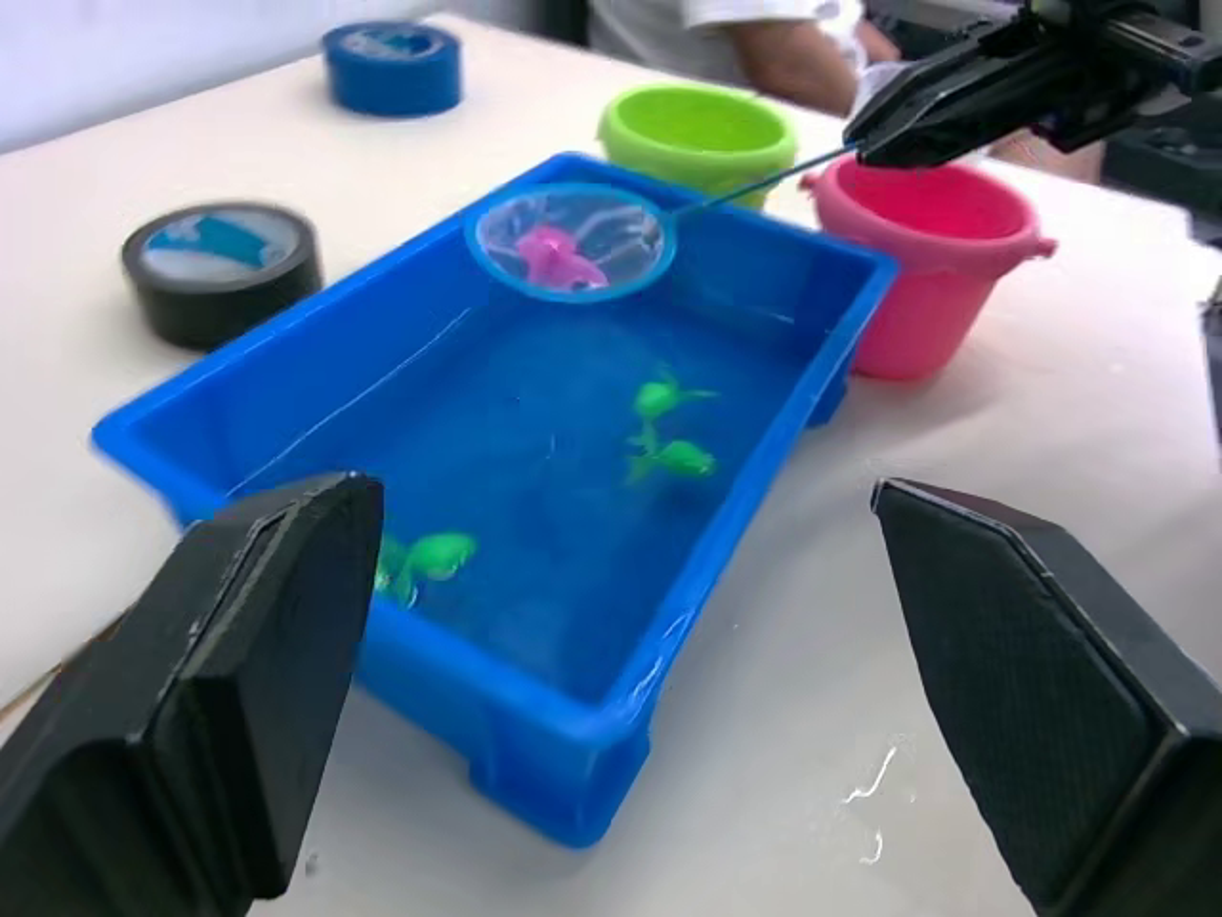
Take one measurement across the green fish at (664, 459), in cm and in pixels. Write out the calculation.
Real size ≈ 3.7 cm
Opposite edges: (631, 459), (715, 459)
Size in the image = 715 - 631 = 84 px
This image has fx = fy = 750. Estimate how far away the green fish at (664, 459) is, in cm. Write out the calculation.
Depth = focal length · real size / size in the image = 750 · 3.7 / 84 = 33.0 cm
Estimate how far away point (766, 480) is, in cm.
24.3
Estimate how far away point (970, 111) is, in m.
0.235
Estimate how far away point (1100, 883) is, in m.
0.063
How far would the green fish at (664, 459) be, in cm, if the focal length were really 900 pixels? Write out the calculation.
Depth = focal length · real size / size in the image = 900 · 3.7 / 84 = 39.6 cm
